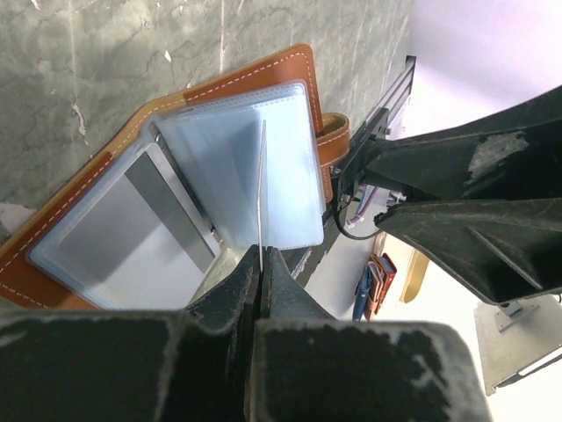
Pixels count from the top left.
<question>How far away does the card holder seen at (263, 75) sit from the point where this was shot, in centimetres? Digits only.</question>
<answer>14.6</answer>
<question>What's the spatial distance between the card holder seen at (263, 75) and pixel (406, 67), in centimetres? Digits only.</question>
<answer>53.6</answer>
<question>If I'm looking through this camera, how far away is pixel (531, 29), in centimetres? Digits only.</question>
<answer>51.7</answer>
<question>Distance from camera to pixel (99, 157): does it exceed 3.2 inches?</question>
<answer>yes</answer>
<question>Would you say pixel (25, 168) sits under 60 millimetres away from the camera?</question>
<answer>no</answer>
